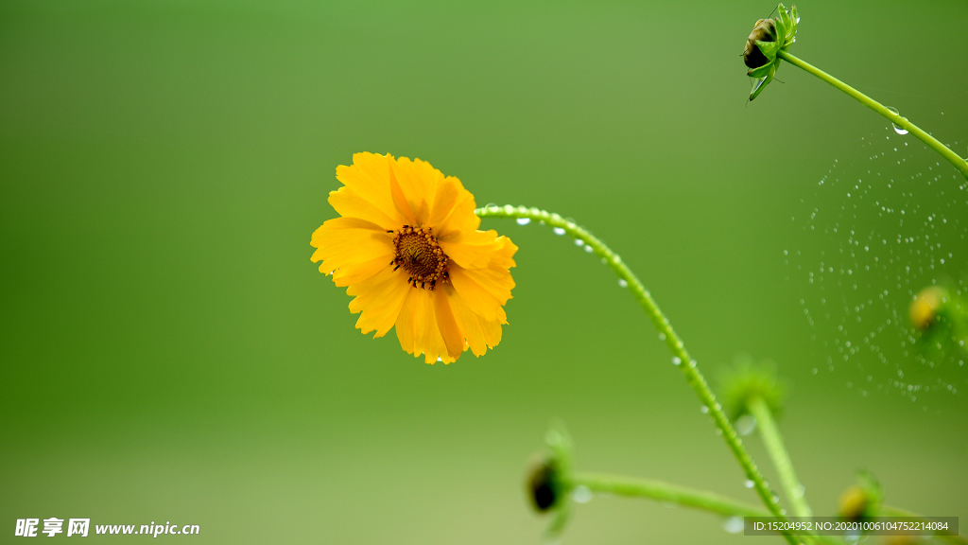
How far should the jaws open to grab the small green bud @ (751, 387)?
About 1.5cm.
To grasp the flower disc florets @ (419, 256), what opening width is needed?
My estimate is 1.3cm.
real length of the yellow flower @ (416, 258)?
About 4.5cm, I think.
